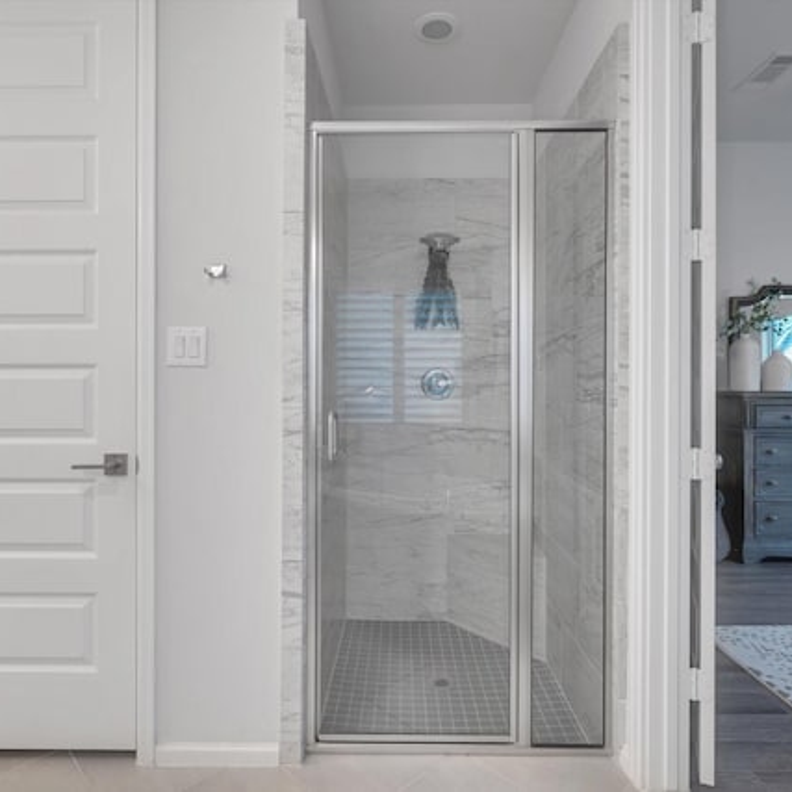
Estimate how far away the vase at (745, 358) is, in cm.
439.8
